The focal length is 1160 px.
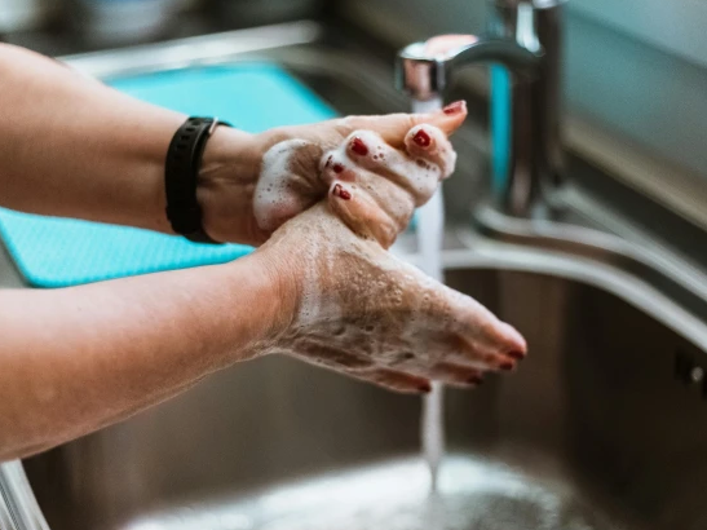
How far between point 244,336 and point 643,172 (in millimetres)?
581

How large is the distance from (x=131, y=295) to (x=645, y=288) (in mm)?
506

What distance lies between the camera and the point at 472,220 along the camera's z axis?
1075mm

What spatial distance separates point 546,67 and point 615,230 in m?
0.15

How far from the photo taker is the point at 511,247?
1.03m

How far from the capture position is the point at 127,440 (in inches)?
37.2

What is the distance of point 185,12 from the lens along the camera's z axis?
159 centimetres

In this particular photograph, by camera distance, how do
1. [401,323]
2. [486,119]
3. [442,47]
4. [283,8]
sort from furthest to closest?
[283,8] → [486,119] → [442,47] → [401,323]

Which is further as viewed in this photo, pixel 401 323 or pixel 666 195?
pixel 666 195

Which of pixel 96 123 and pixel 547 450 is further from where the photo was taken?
pixel 547 450

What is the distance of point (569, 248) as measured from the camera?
3.30 feet

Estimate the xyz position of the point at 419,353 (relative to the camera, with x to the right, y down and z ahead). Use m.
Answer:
(0.04, 0.06, 0.76)

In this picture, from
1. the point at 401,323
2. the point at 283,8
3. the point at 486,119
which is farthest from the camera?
the point at 283,8

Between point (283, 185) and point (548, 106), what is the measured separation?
34cm

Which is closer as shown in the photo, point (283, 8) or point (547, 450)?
point (547, 450)

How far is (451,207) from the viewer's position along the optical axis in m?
1.11

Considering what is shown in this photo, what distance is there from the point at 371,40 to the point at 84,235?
59 cm

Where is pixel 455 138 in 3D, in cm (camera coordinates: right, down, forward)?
(11, -13, 123)

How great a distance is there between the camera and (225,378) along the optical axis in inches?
38.5

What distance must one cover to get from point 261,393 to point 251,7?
68 cm

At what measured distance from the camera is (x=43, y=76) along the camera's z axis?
0.85m

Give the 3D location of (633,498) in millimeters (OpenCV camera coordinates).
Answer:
(230, 191, 939)

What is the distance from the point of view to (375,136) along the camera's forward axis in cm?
75
